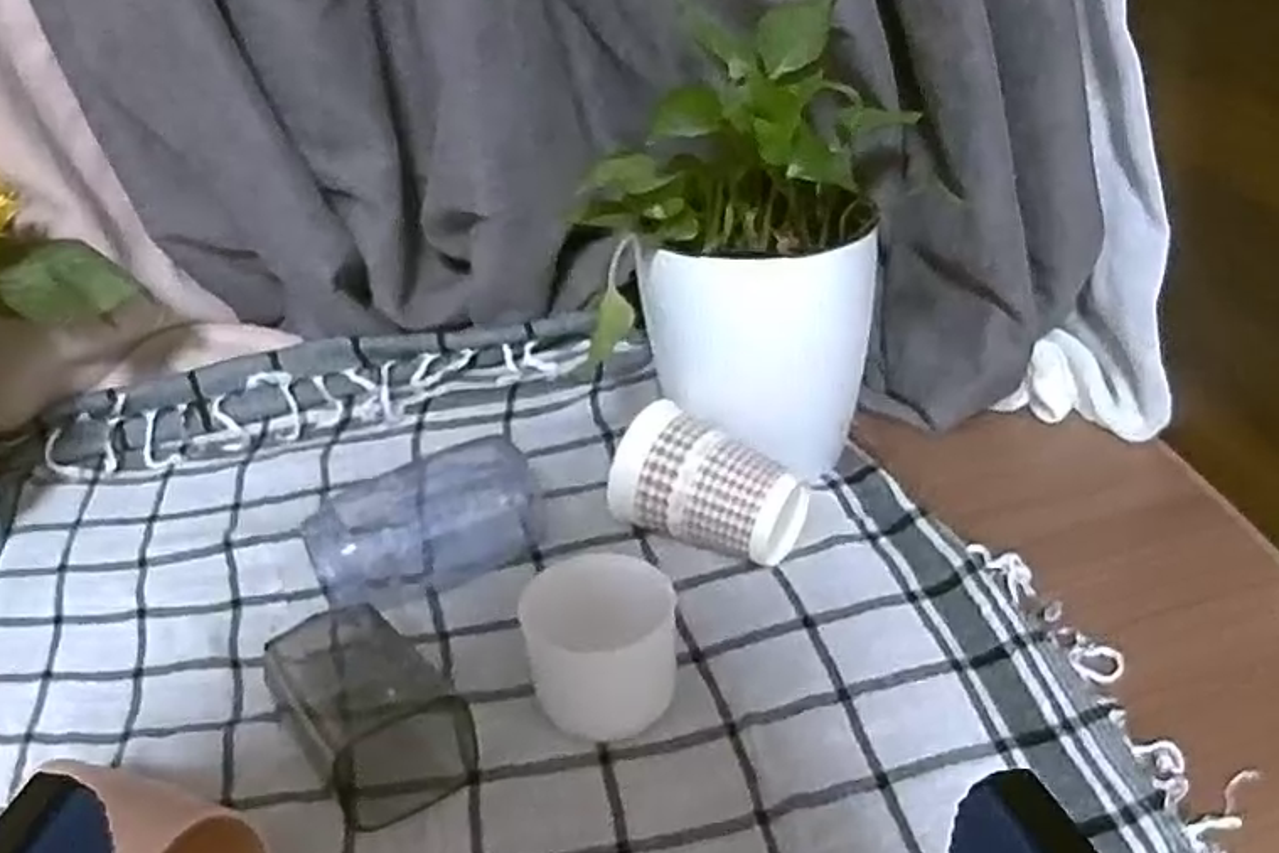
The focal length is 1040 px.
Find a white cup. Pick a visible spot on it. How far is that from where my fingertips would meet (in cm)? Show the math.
Where the fingertips would meet: pixel (537, 769), depth ≈ 12.9 cm
White cup: pixel (595, 643), depth ≈ 42.9 cm
Ahead = object depth - fingertip depth = 42.9 - 12.9 = 30.0 cm
Right of the fingertips ≈ 2.7 cm
Down from the fingertips ≈ 3.0 cm
Total distance = √(ahead² + right² + down²) = √(30.0² + 2.7² + 3.0²) = 30.3 cm
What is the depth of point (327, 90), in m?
0.624
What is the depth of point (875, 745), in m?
0.434
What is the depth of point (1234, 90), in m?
0.451
